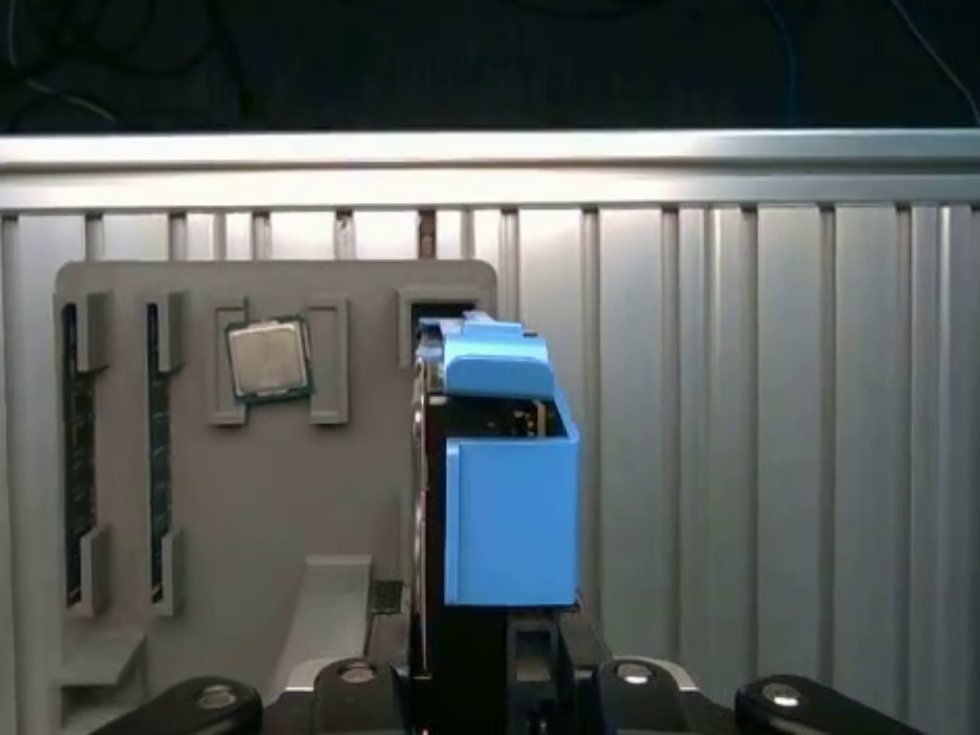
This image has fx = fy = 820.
> Say right or left: which way should the processor chip at (268, 349) move to be centred horizontally in this photo?
right
> With the processor chip at (268, 349) as the fixed target, is the grey parts holder at (214, 505) moved down or up in the image?
up
> Horizontally speaking, does the grey parts holder at (214, 505) need to move left or right to be in the middle of the image?
right
> Does the processor chip at (268, 349) come in narrower than 2 centimetres?
No.
